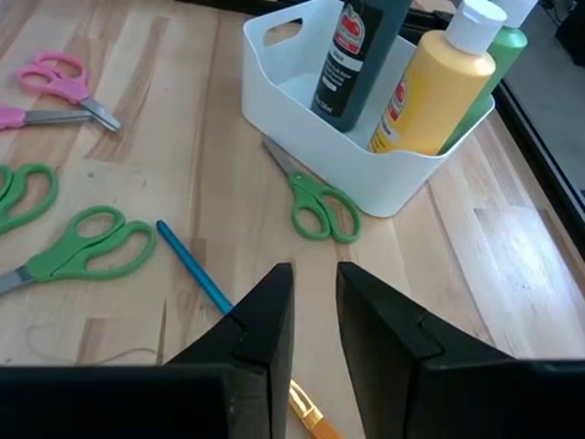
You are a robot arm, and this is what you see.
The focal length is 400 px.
The camera depth at the spot at pixel (202, 287) is 26.1 cm.
The camera depth at the white caddy located at (300, 134) is 33.3 cm.
The camera depth at the spot at pixel (306, 414) is 22.8 cm.
The camera depth at the brush located at (194, 265) is 26.7 cm.
The camera depth at the spot at pixel (238, 162) is 34.1 cm.
The camera depth at the spot at pixel (525, 188) is 41.4 cm.
From the camera, the spot at pixel (179, 109) is more distant than the spot at pixel (413, 68) by 11.0 cm.
By my estimate, the spot at pixel (450, 188) is 38.6 cm from the camera.
